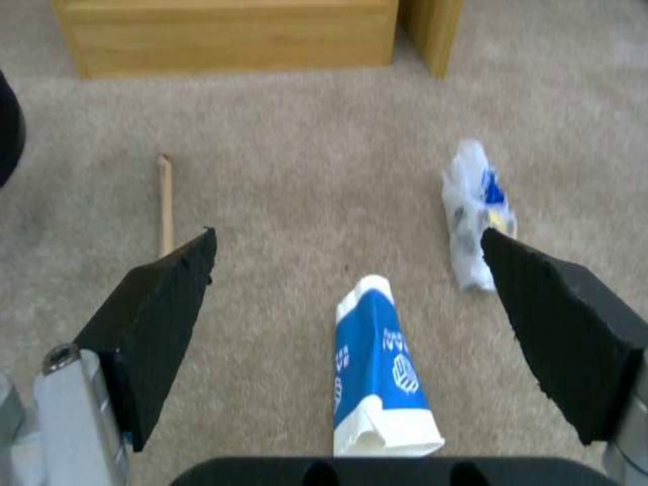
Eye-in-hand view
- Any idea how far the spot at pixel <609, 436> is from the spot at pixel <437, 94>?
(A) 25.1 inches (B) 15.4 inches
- A
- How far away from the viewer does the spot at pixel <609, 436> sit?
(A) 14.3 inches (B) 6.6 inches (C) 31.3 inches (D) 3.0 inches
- D
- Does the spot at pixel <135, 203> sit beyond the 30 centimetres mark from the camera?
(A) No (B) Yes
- B
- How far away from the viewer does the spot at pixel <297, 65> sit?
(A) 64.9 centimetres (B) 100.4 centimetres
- A
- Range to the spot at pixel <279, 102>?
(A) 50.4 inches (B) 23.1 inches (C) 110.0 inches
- B
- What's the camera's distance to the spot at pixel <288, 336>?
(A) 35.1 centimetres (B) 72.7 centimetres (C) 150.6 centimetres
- A
